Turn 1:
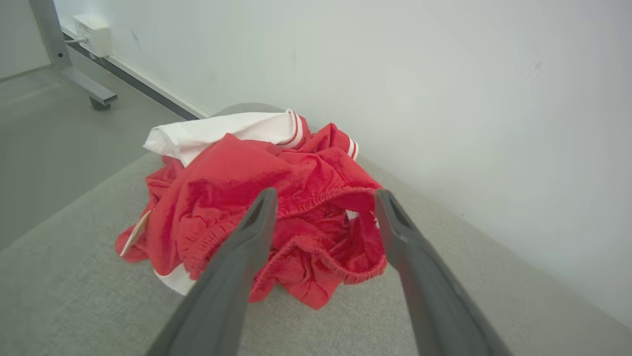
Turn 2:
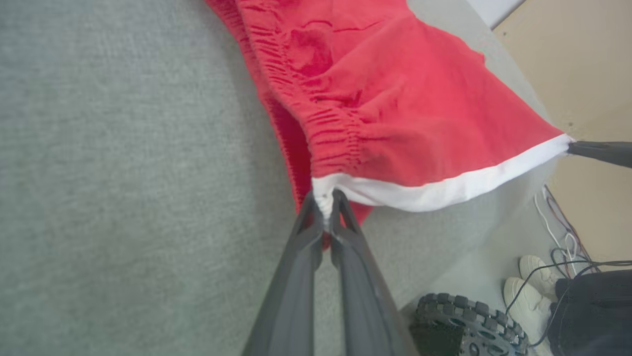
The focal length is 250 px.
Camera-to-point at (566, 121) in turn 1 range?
42.5cm
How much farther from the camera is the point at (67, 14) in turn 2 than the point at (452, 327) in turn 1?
6.6cm
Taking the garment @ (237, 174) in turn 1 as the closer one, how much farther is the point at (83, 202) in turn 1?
3.7cm
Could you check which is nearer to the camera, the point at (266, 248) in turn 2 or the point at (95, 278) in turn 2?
The point at (95, 278) in turn 2
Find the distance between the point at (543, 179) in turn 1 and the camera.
49.1cm
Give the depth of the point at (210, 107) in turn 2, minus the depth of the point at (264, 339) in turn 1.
-5.8cm
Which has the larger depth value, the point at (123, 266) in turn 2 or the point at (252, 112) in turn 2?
The point at (252, 112) in turn 2
